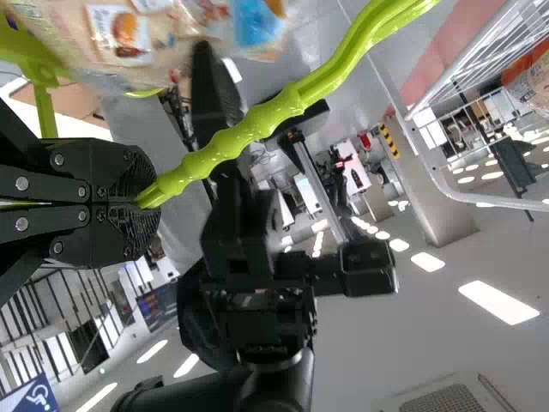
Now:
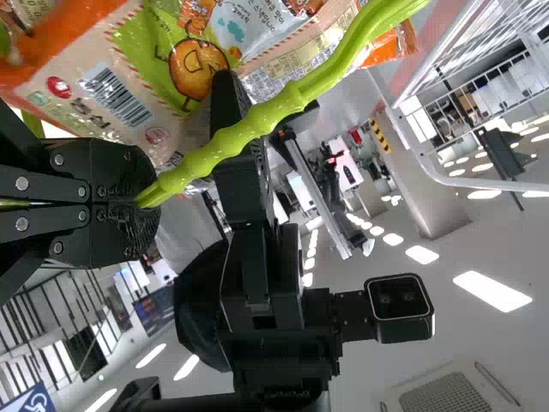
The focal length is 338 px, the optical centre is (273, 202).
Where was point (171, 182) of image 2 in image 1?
moved
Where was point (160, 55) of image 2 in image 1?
moved
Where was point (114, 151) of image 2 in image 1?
on the gripper
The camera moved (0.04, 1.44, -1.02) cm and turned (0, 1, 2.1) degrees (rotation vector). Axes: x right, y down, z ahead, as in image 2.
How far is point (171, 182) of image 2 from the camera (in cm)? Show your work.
In image 1: it moved, so can't triangulate
Estimated depth ≈ 16.7 cm
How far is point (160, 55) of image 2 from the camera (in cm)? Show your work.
In image 1: it moved, so can't triangulate
Estimated depth ≈ 19.0 cm
